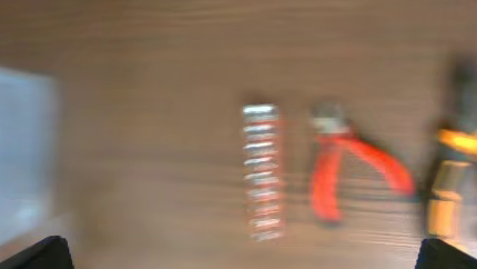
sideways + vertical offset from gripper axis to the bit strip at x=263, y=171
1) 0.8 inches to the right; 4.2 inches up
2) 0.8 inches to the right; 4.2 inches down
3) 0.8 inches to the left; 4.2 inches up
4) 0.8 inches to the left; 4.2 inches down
2)
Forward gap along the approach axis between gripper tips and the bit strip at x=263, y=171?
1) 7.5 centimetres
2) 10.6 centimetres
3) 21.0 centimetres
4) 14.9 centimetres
3)
